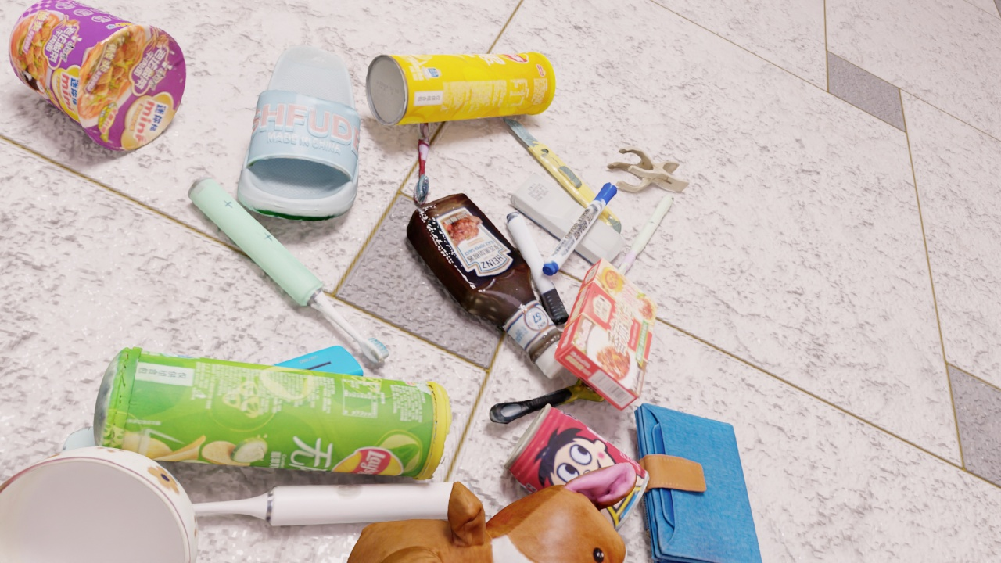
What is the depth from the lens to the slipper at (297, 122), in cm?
67.5
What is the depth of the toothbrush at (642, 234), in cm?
78.1
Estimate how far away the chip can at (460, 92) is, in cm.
77.1
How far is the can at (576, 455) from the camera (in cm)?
55.0
